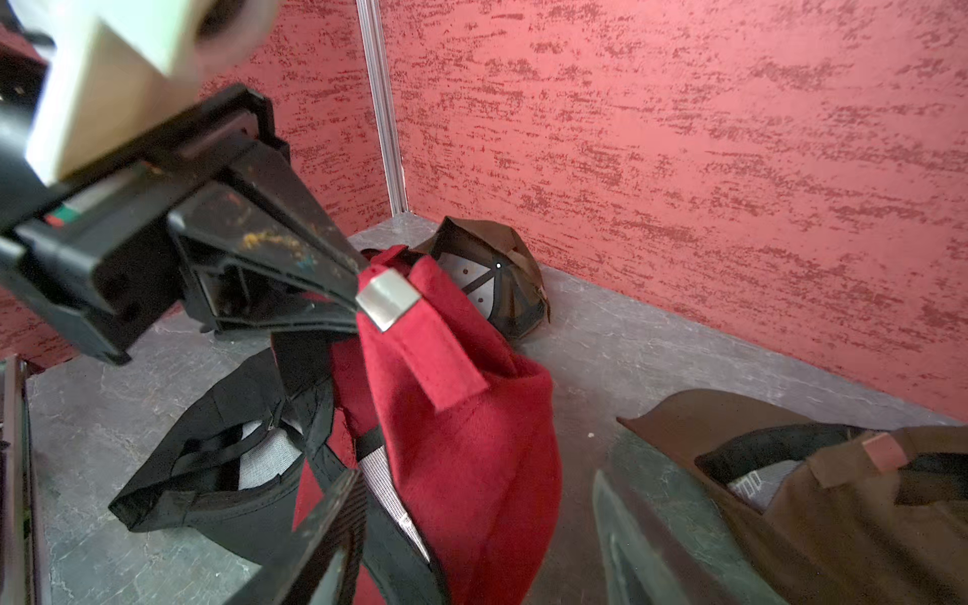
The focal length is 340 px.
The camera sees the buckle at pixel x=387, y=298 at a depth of 12.2 centimeters.
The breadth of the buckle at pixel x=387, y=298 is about 1.8 centimeters.
